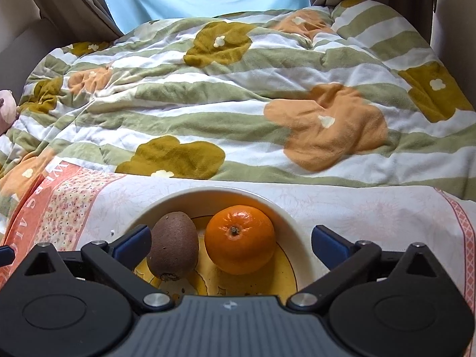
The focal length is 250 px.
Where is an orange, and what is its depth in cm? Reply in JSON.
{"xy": [240, 239], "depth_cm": 18.7}
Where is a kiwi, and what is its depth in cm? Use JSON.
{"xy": [173, 245], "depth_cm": 20.6}
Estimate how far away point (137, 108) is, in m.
0.739
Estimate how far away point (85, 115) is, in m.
0.806
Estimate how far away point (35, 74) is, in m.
0.966
